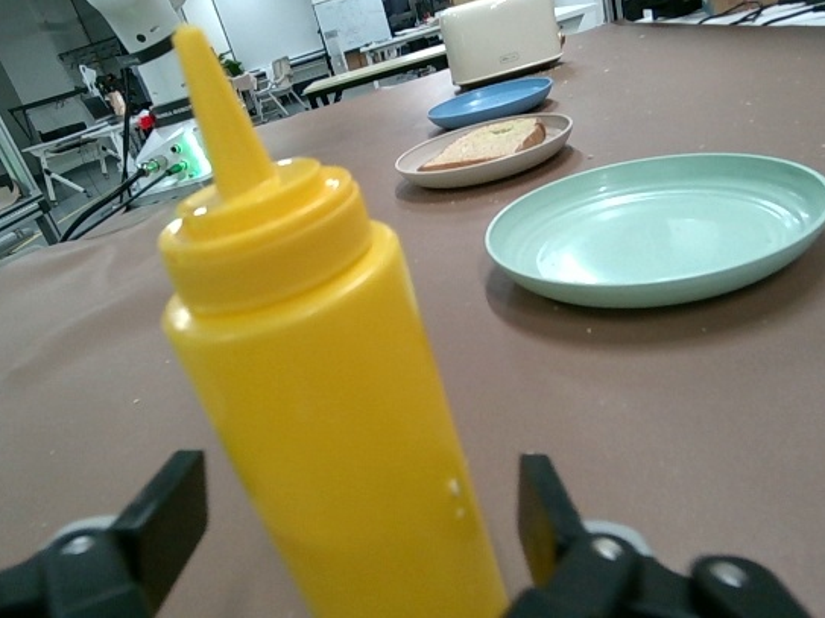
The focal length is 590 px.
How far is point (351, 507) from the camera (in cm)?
10.8
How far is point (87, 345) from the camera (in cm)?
48.4
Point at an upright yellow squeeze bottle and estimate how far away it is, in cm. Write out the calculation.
Position in the image: (313, 392)
Opposite edges: (185, 369), (415, 299)
Size in the image = sqrt((415 - 185)^2 + (369 - 299)^2) = 240 px
True size: about 4.3 cm
Depth = focal length * true size / size in the image = 590 * 4.3 / 240 = 10.6 cm
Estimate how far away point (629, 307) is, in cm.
31.6
